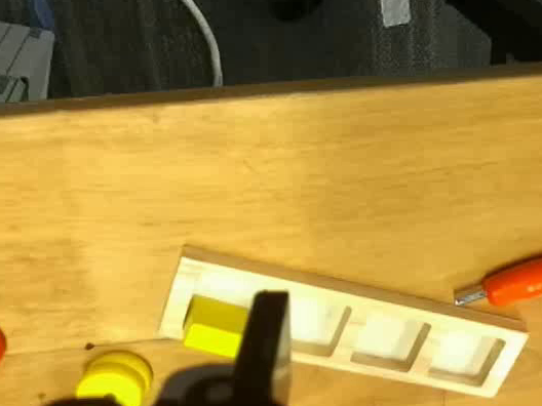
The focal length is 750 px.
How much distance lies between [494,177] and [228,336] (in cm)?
17.0

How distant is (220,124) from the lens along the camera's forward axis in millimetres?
387

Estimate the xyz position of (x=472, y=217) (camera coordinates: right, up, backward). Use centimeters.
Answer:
(11.5, -0.8, -41.8)

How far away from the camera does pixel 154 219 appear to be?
0.411 m

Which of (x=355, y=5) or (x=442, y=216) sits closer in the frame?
(x=442, y=216)

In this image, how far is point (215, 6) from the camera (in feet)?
4.070

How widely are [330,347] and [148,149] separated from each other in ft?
0.525

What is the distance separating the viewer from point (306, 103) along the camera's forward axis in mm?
382

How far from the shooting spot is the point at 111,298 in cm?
43.4

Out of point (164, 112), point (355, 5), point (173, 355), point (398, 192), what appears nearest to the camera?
point (164, 112)

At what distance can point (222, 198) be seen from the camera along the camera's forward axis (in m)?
0.406

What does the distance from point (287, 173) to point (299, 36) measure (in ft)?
2.977

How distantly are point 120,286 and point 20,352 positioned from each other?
74 mm

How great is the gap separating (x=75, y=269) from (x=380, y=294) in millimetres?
171

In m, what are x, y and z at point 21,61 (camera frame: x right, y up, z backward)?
(-0.350, 0.201, -1.120)

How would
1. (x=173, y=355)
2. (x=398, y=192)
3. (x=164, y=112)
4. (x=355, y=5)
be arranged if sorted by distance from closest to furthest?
(x=164, y=112) → (x=398, y=192) → (x=173, y=355) → (x=355, y=5)

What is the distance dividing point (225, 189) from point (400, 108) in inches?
4.01

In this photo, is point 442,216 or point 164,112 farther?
point 442,216

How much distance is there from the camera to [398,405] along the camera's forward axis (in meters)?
0.483

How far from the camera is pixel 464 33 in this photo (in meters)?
1.274

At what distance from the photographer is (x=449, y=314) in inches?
17.24

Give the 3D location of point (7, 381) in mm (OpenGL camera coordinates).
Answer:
(-152, -105, -458)
